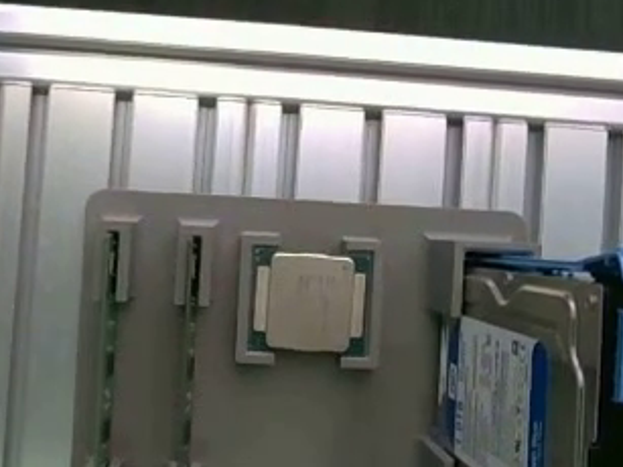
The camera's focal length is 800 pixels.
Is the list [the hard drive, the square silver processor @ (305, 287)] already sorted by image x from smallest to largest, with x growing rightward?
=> No.
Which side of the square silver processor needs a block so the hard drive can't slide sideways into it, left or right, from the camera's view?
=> Right.
